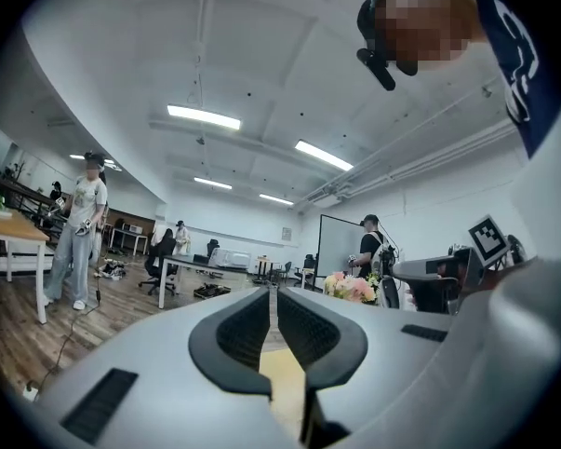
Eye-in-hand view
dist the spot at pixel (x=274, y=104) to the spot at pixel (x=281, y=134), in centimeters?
~79.4 cm
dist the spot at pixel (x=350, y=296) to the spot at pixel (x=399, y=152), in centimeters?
~393.1 cm
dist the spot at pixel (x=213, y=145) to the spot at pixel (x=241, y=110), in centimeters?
~143.6 cm
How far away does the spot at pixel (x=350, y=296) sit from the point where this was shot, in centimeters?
36.1 cm or so.
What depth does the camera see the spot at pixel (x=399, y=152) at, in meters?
Around 2.549 m.
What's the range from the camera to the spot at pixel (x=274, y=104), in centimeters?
220.5 cm or so.
